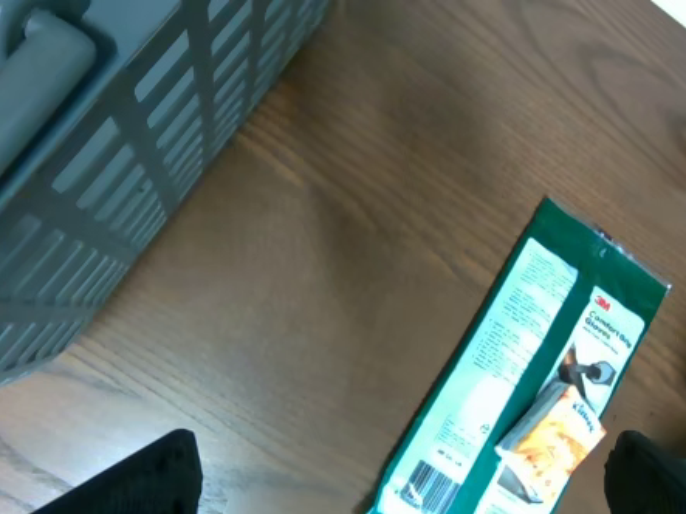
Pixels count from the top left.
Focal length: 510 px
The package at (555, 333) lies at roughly 40.4 cm from the camera.
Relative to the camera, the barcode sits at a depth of 36.0 cm.
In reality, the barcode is 3.6 cm wide.
